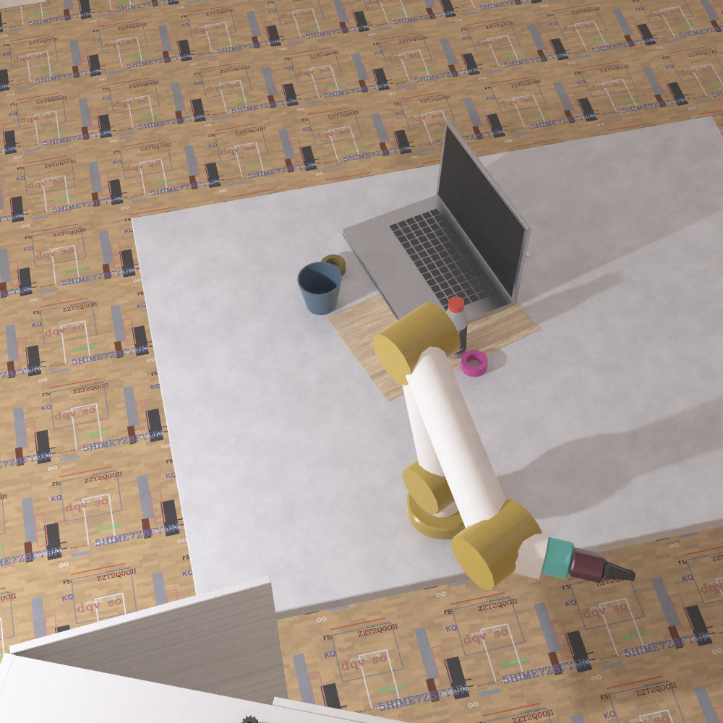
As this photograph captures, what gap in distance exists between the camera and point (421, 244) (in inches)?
121.54

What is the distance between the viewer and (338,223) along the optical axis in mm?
3148

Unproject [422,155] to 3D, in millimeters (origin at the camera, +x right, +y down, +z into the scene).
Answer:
(170, -573, 4155)

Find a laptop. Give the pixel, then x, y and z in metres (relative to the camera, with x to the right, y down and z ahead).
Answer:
(447, 241), at (0.179, -0.248, 3.089)

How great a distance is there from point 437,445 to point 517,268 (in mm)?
711

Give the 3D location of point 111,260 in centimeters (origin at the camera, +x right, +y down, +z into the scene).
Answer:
(-66.1, -26.7, 394.2)

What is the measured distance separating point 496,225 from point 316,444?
22.46 inches

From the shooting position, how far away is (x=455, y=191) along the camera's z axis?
307.5 centimetres

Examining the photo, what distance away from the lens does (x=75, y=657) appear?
2.374 metres

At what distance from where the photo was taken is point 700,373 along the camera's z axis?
9.442 ft

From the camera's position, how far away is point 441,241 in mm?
3091

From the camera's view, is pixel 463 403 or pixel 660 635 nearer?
pixel 463 403

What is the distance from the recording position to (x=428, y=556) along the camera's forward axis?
2.643 m

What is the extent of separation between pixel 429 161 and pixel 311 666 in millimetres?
1562

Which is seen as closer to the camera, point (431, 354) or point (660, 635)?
point (431, 354)

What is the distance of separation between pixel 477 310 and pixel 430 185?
0.374 m

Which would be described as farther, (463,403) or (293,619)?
(293,619)

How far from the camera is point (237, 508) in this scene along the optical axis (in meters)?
2.716
